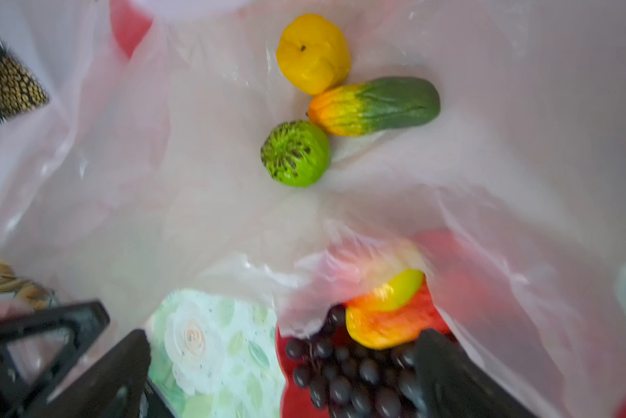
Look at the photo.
### How far should you strafe to line up with the yellow lemon?
Best guess: 2.8 cm to the right.

### How much reach is still needed along the approach axis to get level with the yellow lemon?
The yellow lemon is 23.7 cm ahead.

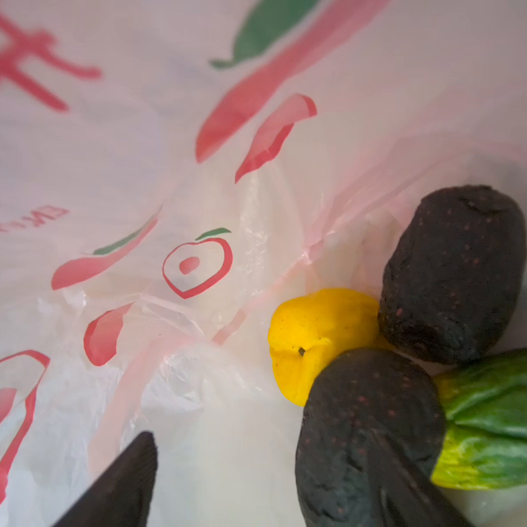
### How far should you strafe to line up with the lemon at (312, 337)?
Best guess: 2.8 cm to the right.

### How much reach is still needed along the approach axis to get level with the lemon at (312, 337)?
The lemon at (312, 337) is 7.6 cm ahead.

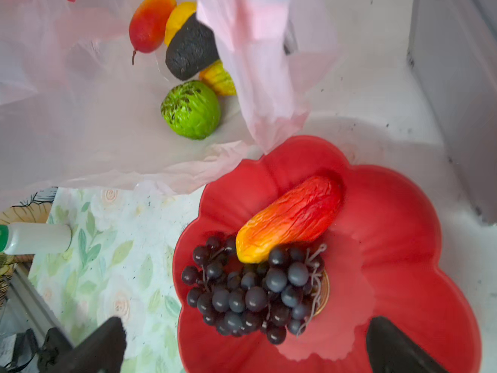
### How far should you strafe to line up with the red-yellow mango at (150, 23)?
Best guess: 13.6 cm to the left.

### How much reach is still needed along the approach axis to get level with the red-yellow mango at (150, 23)?
The red-yellow mango at (150, 23) is 33.7 cm ahead.

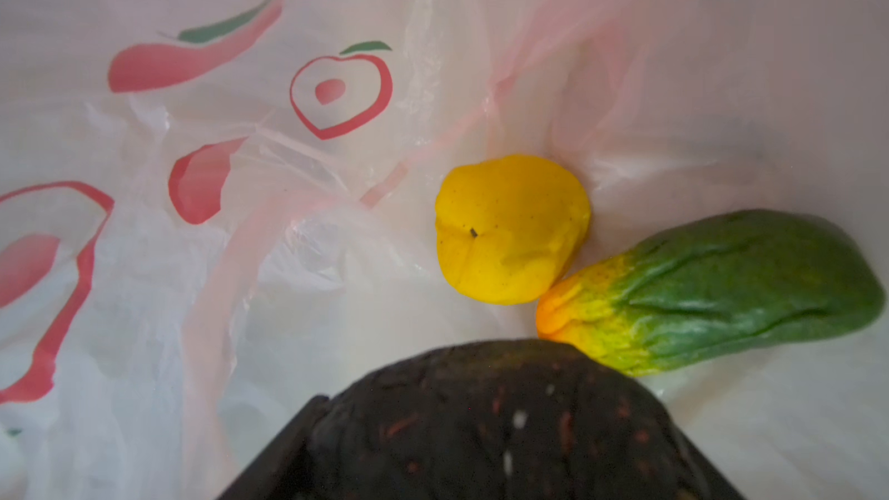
### How far should you strafe to line up with the lemon?
Best guess: 1.3 cm to the right.

### How much reach is still needed along the approach axis to get level with the lemon?
The lemon is 8.7 cm ahead.

